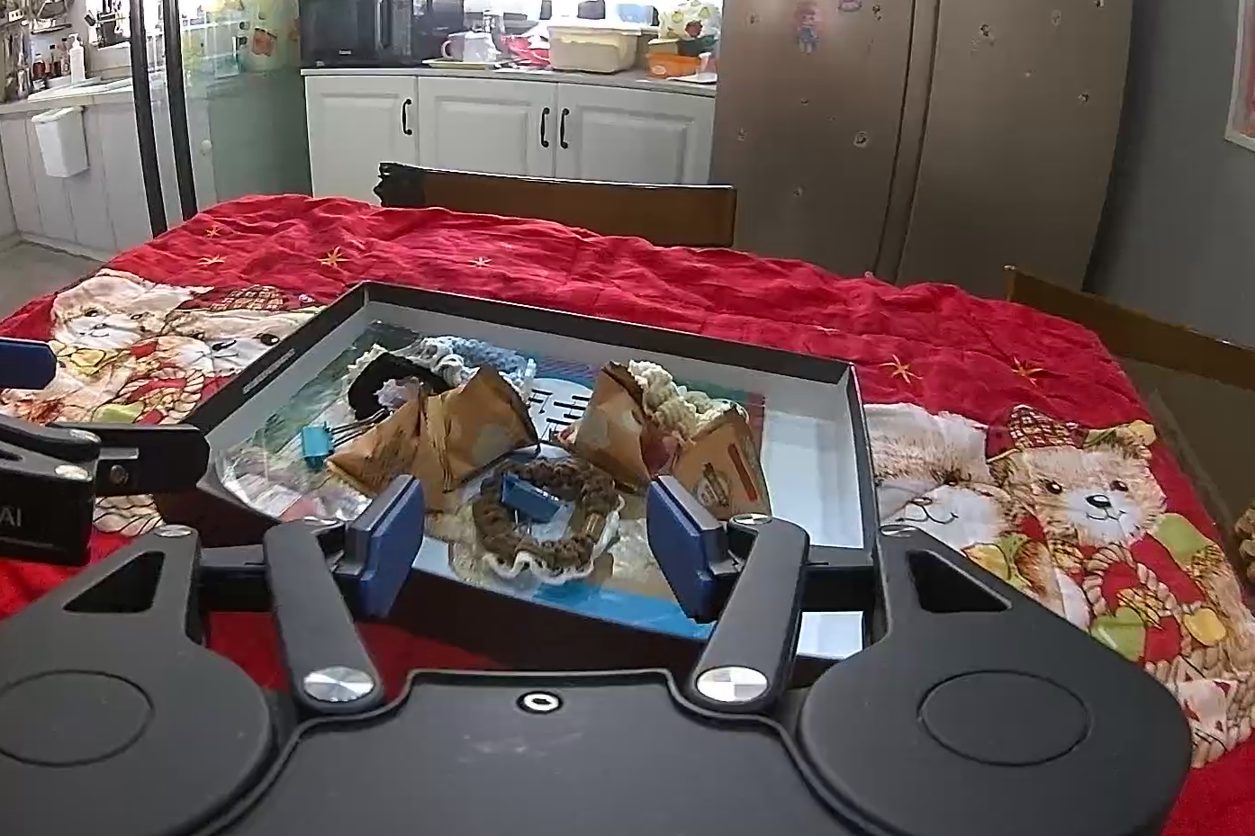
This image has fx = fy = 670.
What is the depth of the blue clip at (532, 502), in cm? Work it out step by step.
Physical size: about 2.7 cm
Endpoints: (501, 485), (555, 515)
Size in pixels = sqrt((555 - 501)^2 + (515 - 485)^2) = 62 px
Depth = focal length * physical size / size in pixels = 670 * 2.7 / 62 = 29.2 cm
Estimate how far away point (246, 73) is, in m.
1.941
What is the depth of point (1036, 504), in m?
0.292
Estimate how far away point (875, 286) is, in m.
0.547
